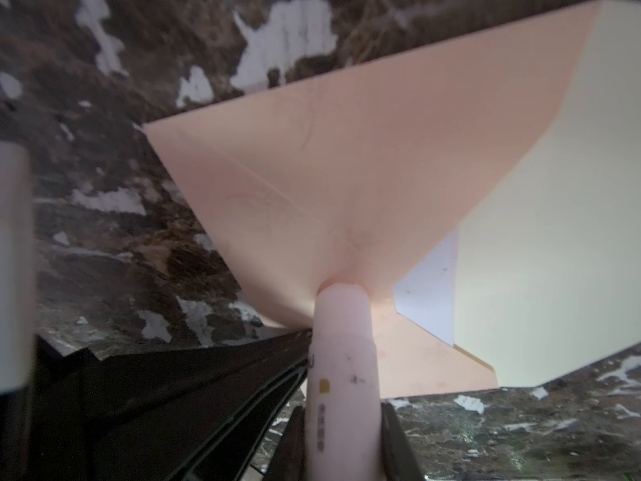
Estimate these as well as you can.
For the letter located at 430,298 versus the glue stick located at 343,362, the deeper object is the letter.
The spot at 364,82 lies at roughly 6.7 centimetres from the camera.
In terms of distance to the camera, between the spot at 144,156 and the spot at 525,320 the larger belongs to the spot at 525,320.
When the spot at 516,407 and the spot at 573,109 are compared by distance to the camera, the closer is the spot at 573,109.
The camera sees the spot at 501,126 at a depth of 6.9 centimetres.
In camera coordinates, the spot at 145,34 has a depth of 6.8 centimetres.
